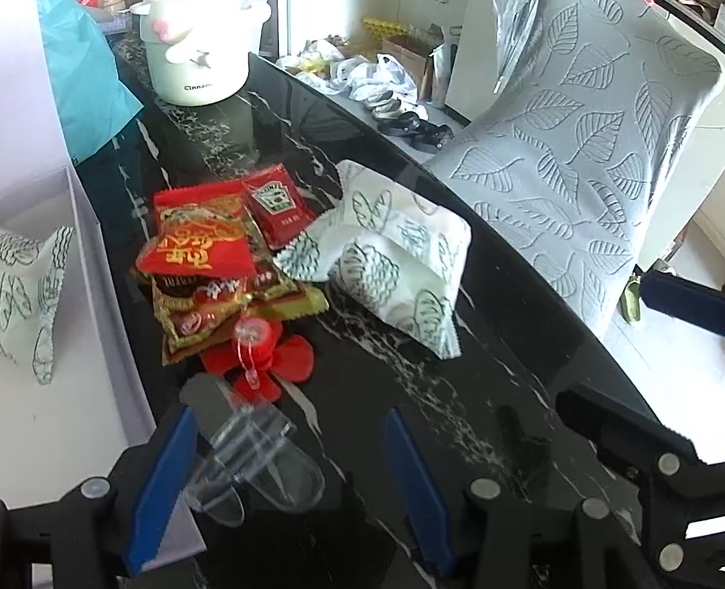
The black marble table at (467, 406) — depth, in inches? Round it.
About 8 inches.
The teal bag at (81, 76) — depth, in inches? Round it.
About 9 inches.
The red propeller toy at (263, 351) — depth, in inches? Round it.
About 7 inches.
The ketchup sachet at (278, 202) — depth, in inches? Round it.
About 10 inches.
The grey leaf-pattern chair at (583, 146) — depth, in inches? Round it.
About 27 inches.
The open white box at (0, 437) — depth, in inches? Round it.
About 5 inches.
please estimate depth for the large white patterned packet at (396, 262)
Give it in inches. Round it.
8 inches.
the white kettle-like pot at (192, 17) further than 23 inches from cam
no
